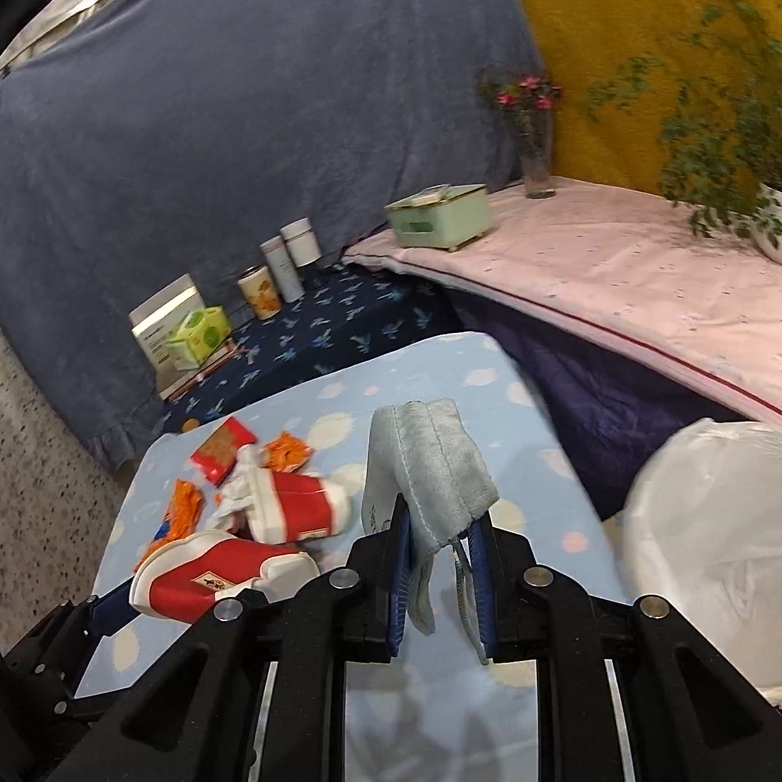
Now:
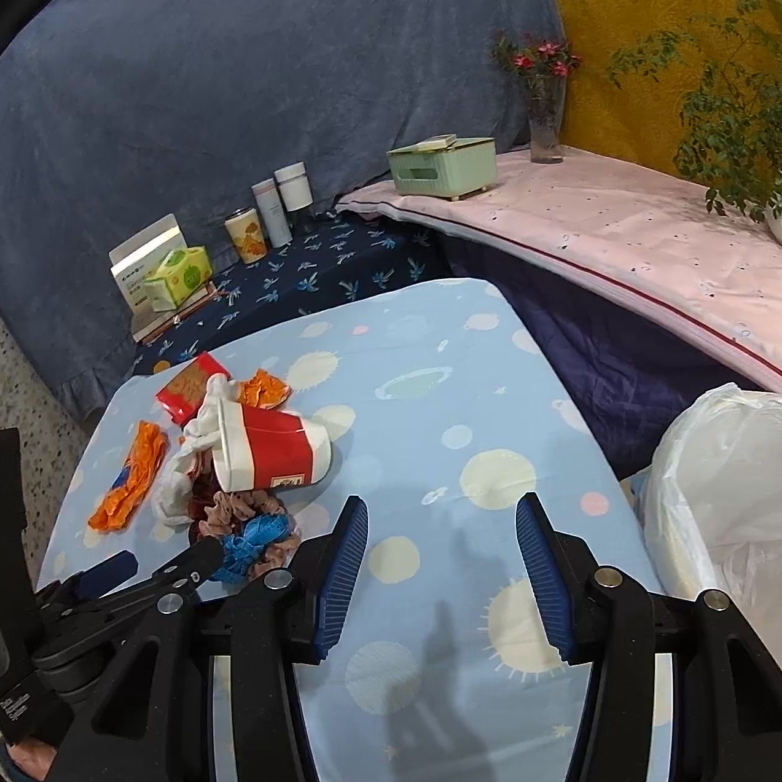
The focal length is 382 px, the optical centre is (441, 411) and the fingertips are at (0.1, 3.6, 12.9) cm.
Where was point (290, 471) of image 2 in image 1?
[315, 526]
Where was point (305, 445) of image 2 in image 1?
[326, 503]
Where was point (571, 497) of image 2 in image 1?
[554, 537]
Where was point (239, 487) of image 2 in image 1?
[273, 541]
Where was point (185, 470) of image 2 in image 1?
[224, 527]
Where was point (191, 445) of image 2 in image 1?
[230, 506]
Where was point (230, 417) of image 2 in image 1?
[262, 483]
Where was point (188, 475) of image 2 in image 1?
[228, 531]
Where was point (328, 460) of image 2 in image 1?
[347, 514]
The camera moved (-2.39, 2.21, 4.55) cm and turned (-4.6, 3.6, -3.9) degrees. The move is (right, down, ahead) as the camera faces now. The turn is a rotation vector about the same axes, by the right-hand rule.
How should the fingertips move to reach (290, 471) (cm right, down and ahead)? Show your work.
In image 1: (315, 526)
Lens distortion: too large to triangulate
Estimated depth: about 25.2 cm
Right of the camera: about -10.7 cm
Down from the camera: about 4.2 cm
Offset = (right, down, depth) - fingertips = (-10.7, 4.2, 25.2) - (0.1, 3.6, 12.9) = (-10.8, 0.6, 12.3) cm
Between the fingers? no
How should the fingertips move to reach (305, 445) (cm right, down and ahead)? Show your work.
In image 1: (326, 503)
Lens distortion: too large to triangulate
Estimated depth: about 26.8 cm
Right of the camera: about -10.0 cm
Down from the camera: about 2.4 cm
Offset = (right, down, depth) - fingertips = (-10.0, 2.4, 26.8) - (0.1, 3.6, 12.9) = (-10.1, -1.2, 13.9) cm
Between the fingers? no
